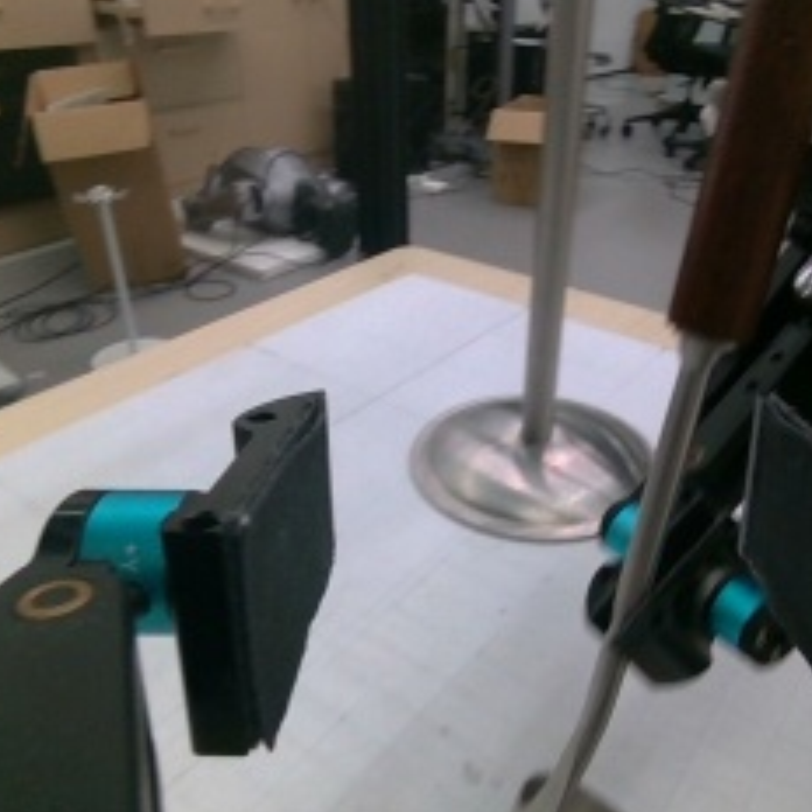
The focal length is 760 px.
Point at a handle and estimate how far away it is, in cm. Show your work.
Position in the image: (789, 40)
Opposite edges: (712, 147), (800, 172)
Size in the image = √((800 − 712)² + (172 − 147)²) = 91 px
Physical size ≈ 1.4 cm
Distance = focal length × physical size ÷ size in the image = 760 × 1.4 ÷ 91 = 11.7 cm
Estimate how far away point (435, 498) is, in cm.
41.8
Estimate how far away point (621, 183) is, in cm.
334.7
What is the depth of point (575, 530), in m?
0.400
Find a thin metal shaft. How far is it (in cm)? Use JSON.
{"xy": [551, 208], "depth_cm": 37.2}
